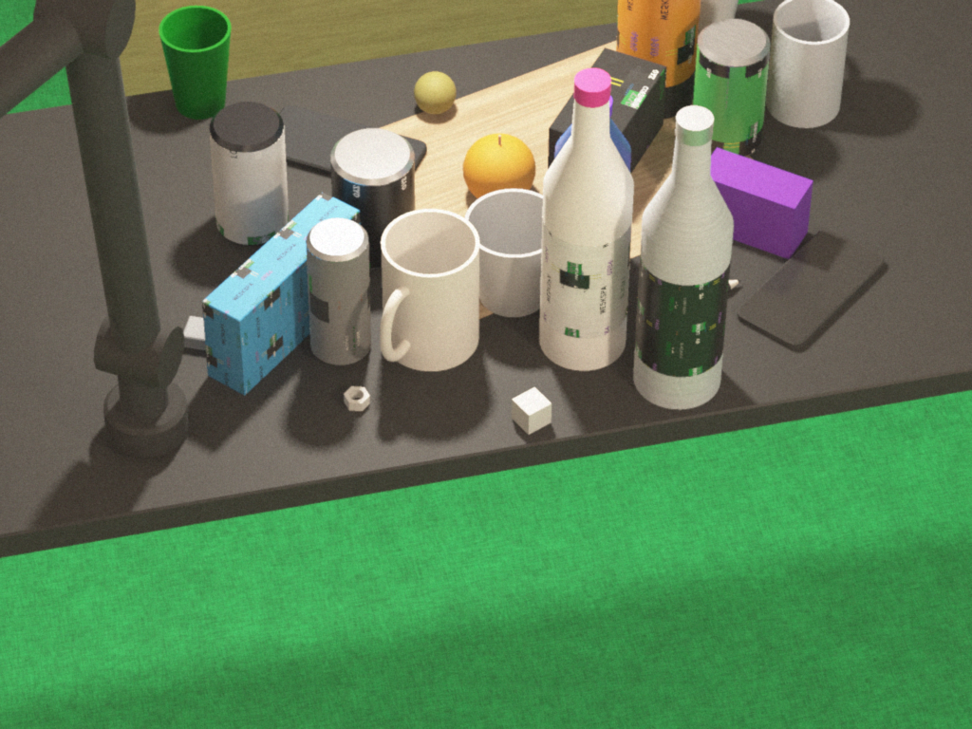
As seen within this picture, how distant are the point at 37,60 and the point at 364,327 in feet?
1.722

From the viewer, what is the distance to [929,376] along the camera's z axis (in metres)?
2.842

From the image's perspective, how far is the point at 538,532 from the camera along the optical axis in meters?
3.944

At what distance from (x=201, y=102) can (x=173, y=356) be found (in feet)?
1.348

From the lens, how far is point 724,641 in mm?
3828

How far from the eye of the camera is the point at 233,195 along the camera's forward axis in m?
2.902

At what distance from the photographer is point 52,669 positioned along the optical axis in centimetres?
379.2

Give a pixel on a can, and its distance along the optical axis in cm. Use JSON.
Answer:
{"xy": [374, 180], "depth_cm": 284.9}

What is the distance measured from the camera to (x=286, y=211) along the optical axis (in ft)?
9.666

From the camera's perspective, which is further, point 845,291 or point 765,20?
point 765,20

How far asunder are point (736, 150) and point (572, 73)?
0.640 ft

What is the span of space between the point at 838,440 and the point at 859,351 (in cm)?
120.1

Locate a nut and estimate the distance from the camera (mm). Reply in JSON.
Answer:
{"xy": [356, 394], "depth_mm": 2815}

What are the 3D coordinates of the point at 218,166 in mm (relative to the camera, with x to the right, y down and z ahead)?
(-237, -175, 2890)

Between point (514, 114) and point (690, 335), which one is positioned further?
point (514, 114)

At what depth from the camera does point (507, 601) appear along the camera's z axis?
386.8 centimetres

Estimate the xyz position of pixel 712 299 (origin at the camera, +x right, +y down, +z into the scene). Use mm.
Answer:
(189, -54, 2725)

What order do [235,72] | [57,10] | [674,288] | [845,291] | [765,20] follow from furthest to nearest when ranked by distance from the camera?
1. [235,72]
2. [765,20]
3. [845,291]
4. [674,288]
5. [57,10]

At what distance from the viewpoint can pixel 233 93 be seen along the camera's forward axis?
10.152 ft
